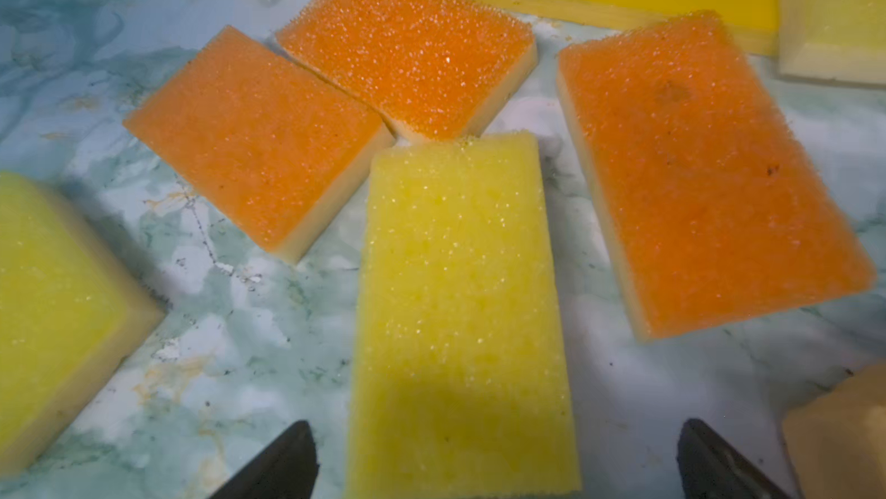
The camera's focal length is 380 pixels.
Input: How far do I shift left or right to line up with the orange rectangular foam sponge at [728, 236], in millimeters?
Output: 80 right
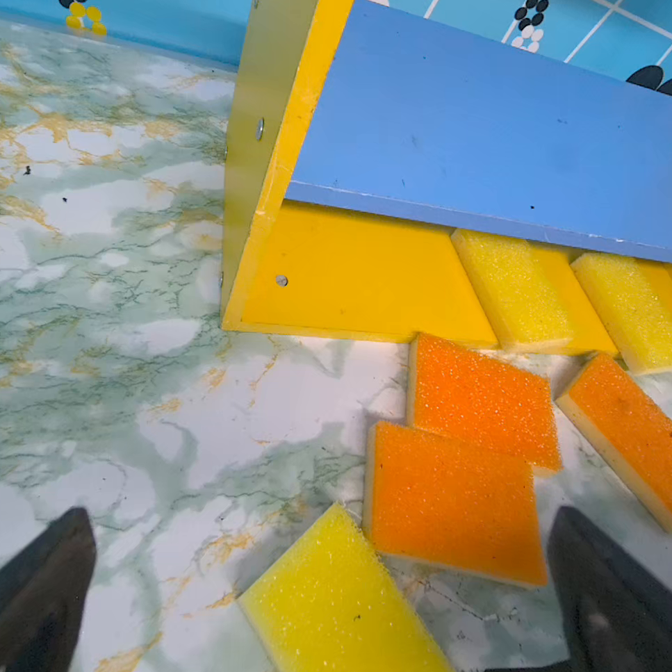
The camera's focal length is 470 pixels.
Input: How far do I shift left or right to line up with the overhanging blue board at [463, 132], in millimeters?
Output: 99 right
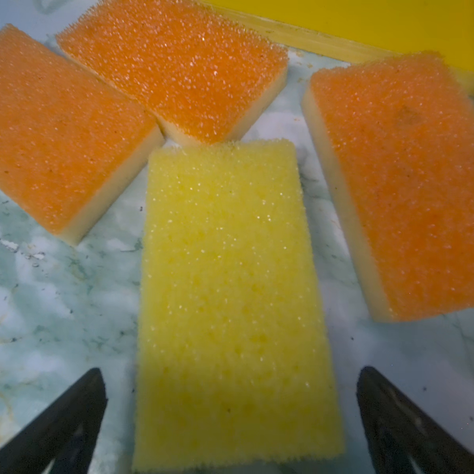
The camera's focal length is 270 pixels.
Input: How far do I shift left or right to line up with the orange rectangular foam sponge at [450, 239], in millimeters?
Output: 93 right
